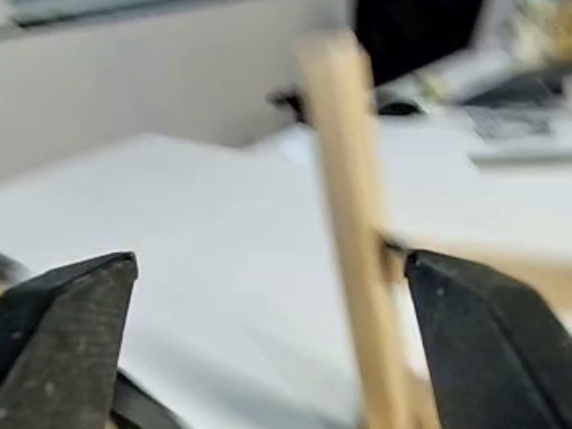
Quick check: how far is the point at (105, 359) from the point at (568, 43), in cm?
123.4cm.
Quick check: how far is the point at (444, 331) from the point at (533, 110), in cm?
76.7cm.
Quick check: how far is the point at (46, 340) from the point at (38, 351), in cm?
0.2cm.
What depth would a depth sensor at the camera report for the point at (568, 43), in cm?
106.3cm.
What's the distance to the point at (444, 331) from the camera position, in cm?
8.2cm.
